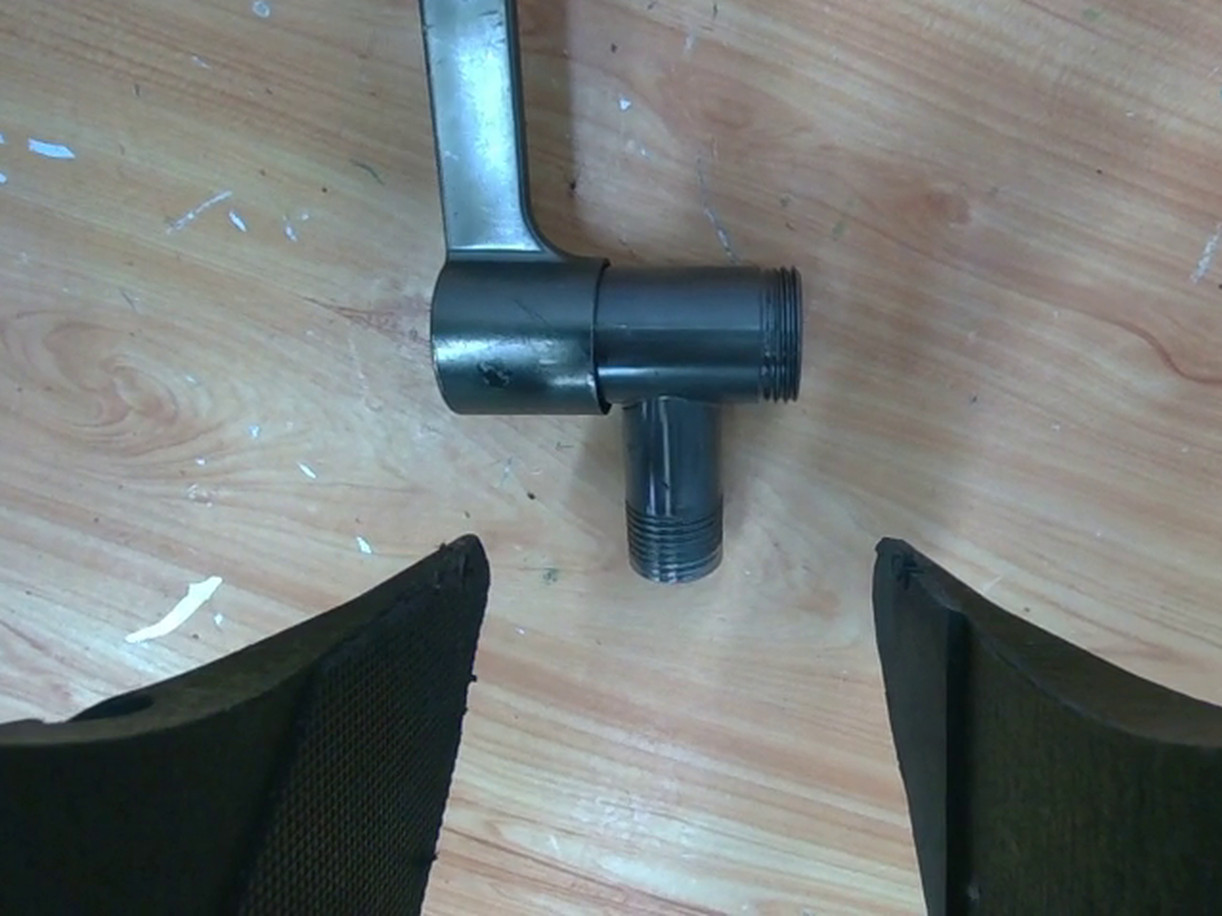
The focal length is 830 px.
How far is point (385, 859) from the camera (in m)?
0.10
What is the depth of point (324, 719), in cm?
8.7
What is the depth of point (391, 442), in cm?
18.1
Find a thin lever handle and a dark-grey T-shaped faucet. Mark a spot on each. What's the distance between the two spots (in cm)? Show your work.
Thin lever handle: at (471, 46), depth ≈ 13.5 cm
Dark-grey T-shaped faucet: at (568, 337), depth ≈ 14.2 cm
Difference in the image plane ≈ 4.9 cm
Depth difference = 14.2 − 13.5 = 0.7 cm
Distance = √(difference in the image plane² + depth difference²) = √(4.9² + 0.7²) = 4.9 cm
